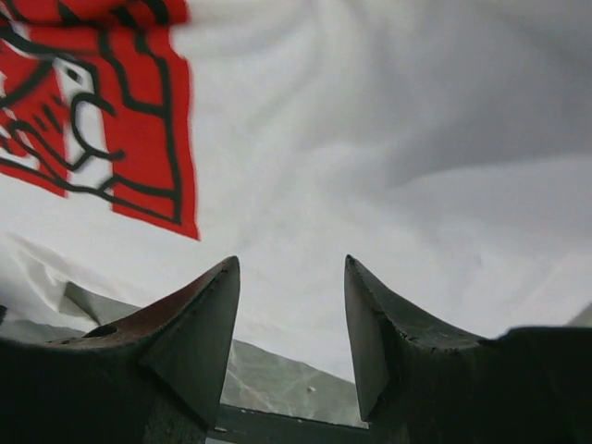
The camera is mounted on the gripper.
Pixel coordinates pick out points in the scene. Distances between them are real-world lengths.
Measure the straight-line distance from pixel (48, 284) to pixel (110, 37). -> 0.314m.
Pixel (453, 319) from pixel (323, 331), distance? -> 0.097m.
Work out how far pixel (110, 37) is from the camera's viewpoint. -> 0.166m.
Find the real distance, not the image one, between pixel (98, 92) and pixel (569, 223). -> 0.239m.
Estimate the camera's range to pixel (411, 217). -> 0.184m.
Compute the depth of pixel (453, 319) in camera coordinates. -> 0.224m.
